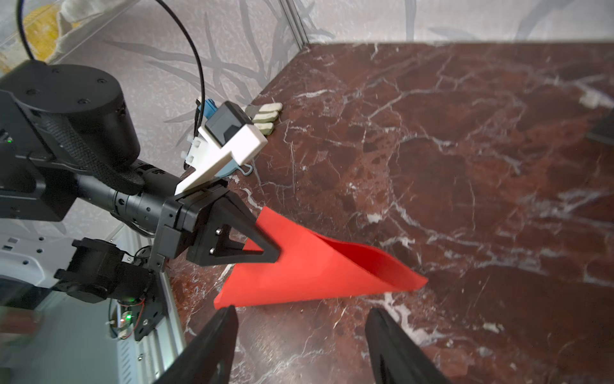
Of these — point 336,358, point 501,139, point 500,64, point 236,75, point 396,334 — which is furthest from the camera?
point 236,75

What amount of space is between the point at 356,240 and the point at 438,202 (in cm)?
11.8

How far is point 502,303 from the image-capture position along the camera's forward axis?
0.696 ft

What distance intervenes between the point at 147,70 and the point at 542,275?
0.820 metres

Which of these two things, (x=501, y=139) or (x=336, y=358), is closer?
(x=336, y=358)

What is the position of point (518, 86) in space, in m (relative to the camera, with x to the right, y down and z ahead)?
(0.322, -0.147, 0.317)

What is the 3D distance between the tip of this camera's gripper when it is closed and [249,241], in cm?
14.4

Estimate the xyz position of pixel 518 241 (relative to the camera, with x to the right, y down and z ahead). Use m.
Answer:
(0.234, 0.048, 0.230)

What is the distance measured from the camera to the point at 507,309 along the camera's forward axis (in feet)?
0.685

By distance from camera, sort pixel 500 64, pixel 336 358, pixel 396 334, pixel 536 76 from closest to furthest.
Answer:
pixel 396 334, pixel 336 358, pixel 536 76, pixel 500 64

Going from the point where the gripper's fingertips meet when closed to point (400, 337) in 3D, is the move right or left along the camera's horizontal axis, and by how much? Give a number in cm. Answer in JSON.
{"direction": "right", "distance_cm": 3.4}

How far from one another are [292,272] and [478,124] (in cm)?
33.1

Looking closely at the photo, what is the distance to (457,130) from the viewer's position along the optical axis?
32.5cm

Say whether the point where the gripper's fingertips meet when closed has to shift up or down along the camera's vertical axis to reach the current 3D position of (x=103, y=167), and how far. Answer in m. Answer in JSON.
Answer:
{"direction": "up", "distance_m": 0.071}

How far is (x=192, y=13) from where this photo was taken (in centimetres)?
57.4

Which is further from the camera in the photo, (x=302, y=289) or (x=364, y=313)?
(x=364, y=313)

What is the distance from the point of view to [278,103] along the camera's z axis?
0.583 metres

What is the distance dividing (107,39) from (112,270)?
1.609 feet

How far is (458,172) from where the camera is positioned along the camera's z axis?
0.293 m

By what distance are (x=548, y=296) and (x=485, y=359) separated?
0.081 m

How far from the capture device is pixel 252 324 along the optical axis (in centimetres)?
31.7

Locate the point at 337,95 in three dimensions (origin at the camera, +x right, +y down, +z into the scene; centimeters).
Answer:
(8.8, -21.5, 50.4)

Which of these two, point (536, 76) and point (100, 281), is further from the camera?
point (100, 281)

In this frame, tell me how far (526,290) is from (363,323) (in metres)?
0.162

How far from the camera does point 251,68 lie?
2.350ft

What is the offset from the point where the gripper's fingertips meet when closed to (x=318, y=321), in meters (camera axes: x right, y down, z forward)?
(0.023, 0.103, 0.184)

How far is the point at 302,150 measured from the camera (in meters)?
0.461
